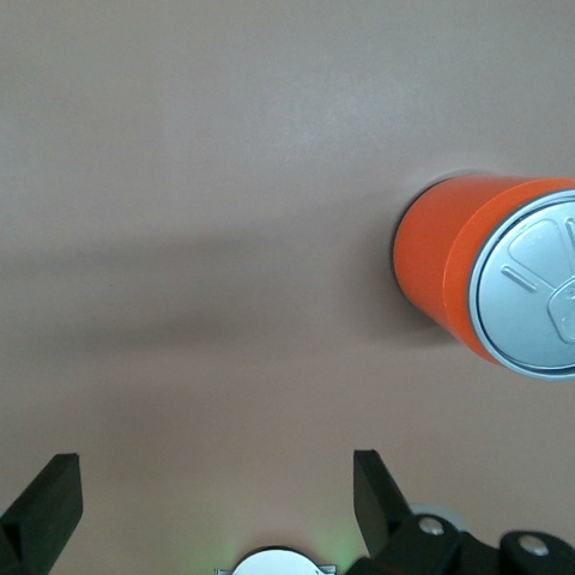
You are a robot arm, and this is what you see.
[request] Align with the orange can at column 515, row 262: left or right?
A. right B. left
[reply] A.
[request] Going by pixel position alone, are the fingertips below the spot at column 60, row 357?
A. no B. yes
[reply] B.
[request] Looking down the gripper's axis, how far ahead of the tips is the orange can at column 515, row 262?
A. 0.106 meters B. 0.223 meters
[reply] B.
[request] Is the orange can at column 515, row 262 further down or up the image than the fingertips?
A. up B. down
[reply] A.
